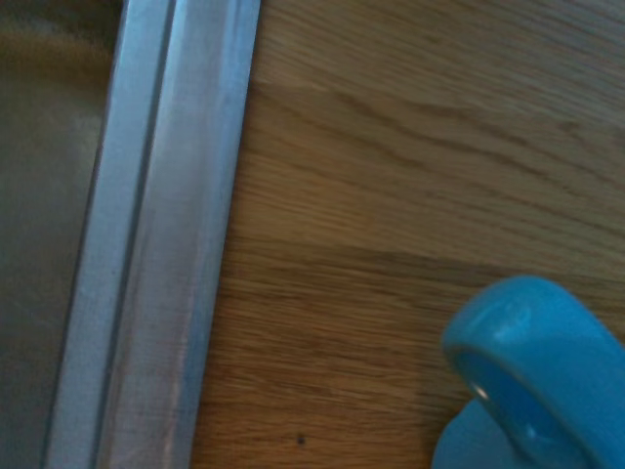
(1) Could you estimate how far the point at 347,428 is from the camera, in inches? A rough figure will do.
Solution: The depth is 6 in.
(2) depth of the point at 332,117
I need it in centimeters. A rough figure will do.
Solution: Close to 17 cm.
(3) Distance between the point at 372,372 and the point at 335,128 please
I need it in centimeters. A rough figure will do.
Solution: Straight line: 7 cm.
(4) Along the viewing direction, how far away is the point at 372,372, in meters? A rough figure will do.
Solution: I'd estimate 0.16 m.
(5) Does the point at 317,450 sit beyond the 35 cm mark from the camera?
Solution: No.
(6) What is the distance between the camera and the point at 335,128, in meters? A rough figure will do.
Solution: Somewhere near 0.17 m.
